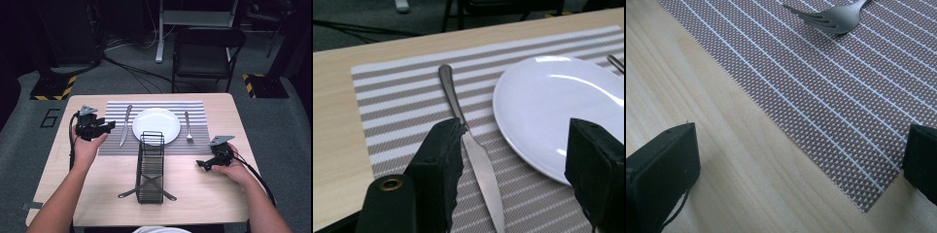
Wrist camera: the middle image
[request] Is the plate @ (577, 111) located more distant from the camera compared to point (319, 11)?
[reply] no
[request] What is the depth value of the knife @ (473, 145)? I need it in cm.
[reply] It's 27.9 cm away.
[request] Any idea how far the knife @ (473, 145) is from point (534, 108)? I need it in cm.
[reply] About 9.3 cm.
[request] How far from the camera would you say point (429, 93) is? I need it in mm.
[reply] The depth is 330 mm.
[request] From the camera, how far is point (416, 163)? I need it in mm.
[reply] Looks like 75 mm.
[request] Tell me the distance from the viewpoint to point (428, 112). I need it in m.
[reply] About 0.310 m from the camera.
